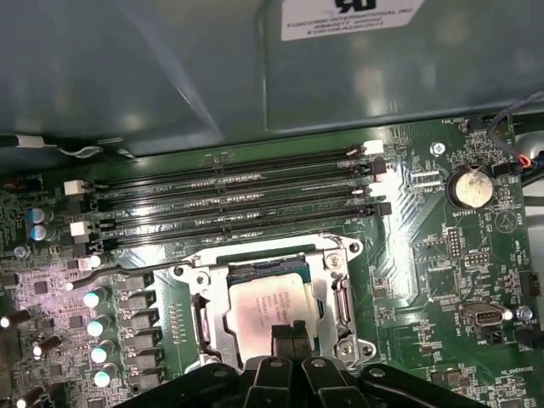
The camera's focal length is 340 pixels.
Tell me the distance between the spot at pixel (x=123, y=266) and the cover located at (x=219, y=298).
0.055m.
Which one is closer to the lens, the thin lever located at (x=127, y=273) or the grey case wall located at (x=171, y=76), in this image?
The grey case wall.
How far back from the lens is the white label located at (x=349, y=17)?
0.073m.
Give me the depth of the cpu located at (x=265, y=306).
0.171m.
